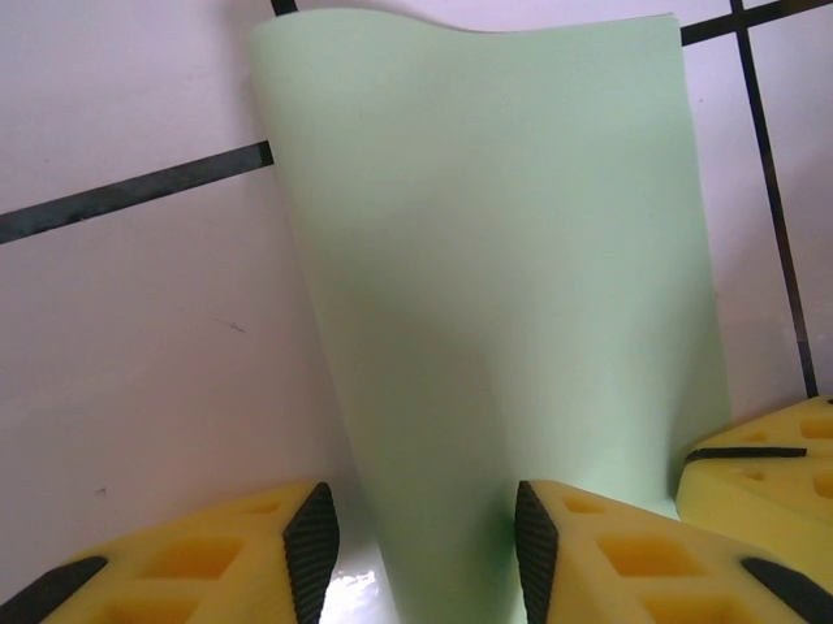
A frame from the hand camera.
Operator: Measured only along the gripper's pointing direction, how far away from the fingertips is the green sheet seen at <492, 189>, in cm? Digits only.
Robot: 3.1
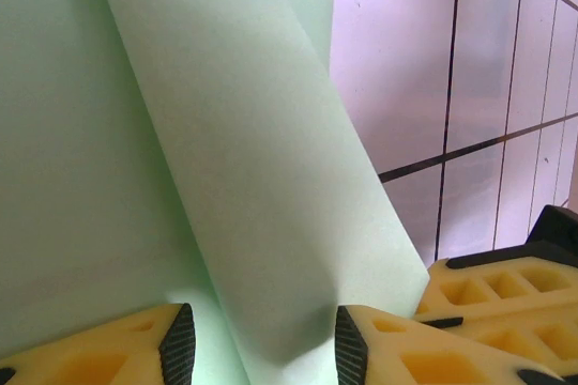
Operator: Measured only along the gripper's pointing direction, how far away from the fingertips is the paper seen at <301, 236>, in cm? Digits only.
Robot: 1.3
